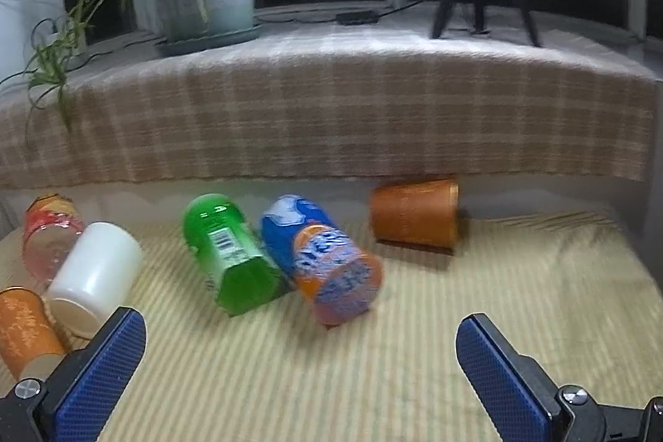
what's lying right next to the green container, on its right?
the blue and orange one is right next to it.

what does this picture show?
a gripper facing a bunch of colorful cups and containers tipped over on a striped cloth.

Let's figure out how wide the green cup at x=234, y=260 is.
It's about 58 mm across.

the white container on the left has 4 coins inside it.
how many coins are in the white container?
4 coins

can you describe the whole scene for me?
several cups and containers are lying on their sides on a striped, yellowish cloth, with the gripper's two blue-padded fingers at the bottom edge. behind them is a raised ledge covered with a brown plaid cloth. a trailing plant hangs over the ledge on the left.

